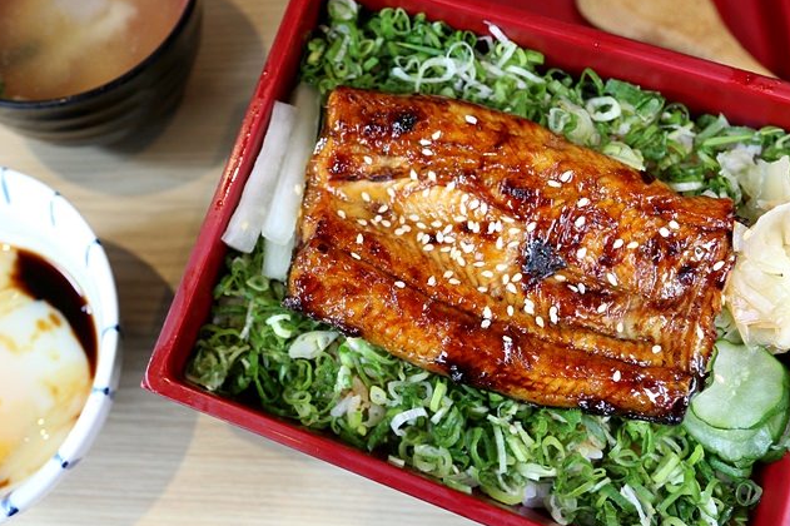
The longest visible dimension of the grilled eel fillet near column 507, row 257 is 12 cm.
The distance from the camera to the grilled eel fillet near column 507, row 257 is 28 cm.
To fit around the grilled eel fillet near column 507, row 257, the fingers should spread 7 cm.
